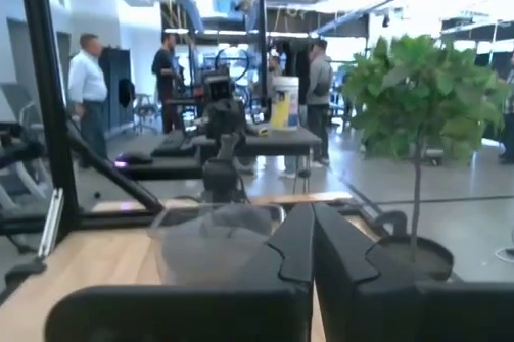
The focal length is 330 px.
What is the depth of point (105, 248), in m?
0.715
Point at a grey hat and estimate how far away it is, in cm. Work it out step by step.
Position in the image: (209, 245)
Endpoints: (163, 267), (272, 224)
Size in pixels = √((272 − 163)² + (267 − 224)²) = 117 px
Actual size ≈ 20.7 cm
Distance from the camera = focal length × actual size ÷ size in pixels = 330 × 20.7 ÷ 117 = 58.4 cm
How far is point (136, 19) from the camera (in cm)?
501.0
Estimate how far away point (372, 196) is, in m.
3.194
